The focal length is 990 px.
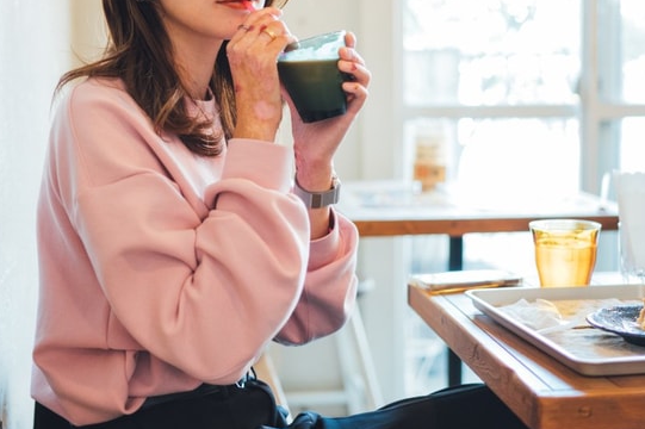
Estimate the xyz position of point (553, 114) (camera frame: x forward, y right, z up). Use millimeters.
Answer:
(3616, 845, 365)

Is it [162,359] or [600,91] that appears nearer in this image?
[162,359]

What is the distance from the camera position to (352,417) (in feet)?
4.02

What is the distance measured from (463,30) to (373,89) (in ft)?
1.46

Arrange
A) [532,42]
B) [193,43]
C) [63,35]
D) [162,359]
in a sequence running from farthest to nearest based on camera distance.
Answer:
[532,42], [63,35], [193,43], [162,359]

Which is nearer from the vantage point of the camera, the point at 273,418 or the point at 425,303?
the point at 273,418

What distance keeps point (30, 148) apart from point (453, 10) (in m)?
2.16

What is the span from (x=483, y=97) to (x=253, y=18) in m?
2.51

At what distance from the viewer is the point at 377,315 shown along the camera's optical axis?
3557 mm

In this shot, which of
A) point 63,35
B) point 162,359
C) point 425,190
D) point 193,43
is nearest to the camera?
point 162,359

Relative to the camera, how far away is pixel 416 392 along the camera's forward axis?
364cm

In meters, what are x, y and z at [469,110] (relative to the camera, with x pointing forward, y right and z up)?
(3.59, 0.53, 0.38)

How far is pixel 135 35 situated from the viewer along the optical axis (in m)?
1.27

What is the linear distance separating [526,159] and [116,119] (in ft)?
9.02

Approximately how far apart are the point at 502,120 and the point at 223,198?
8.79ft

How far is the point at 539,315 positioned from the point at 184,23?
1.89 ft

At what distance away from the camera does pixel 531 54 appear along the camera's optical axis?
3.60 meters

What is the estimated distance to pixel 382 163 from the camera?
3458mm

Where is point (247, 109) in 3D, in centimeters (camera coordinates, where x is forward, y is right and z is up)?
(115, -9, 12)

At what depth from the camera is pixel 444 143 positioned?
2.86m

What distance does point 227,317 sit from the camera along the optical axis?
1.02m

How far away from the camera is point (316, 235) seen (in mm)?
1325

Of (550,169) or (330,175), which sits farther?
(550,169)
